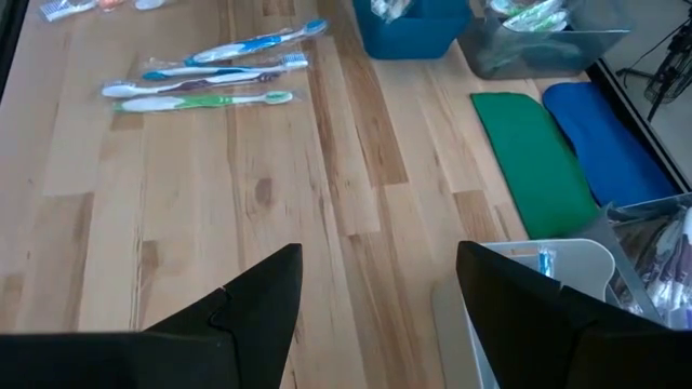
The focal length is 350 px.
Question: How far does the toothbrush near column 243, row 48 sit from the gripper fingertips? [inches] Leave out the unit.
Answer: 15

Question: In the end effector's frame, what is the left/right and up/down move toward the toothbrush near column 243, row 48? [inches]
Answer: left by 6 / up by 3

